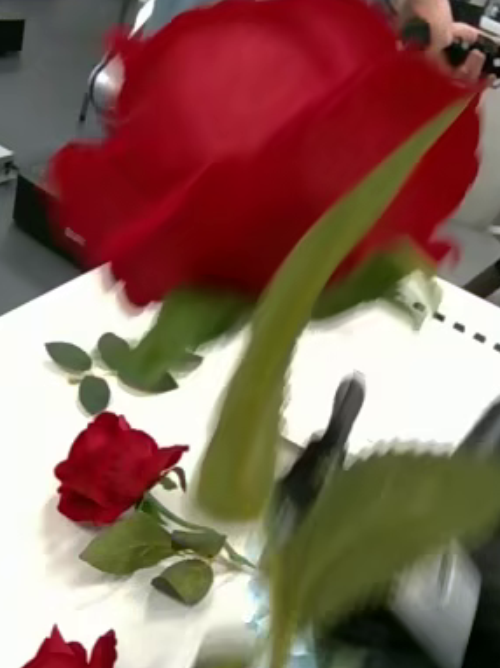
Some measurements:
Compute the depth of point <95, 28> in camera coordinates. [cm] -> 486.0 centimetres
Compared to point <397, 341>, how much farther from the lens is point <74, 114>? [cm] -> 252.9 centimetres
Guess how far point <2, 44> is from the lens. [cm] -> 374.2 centimetres
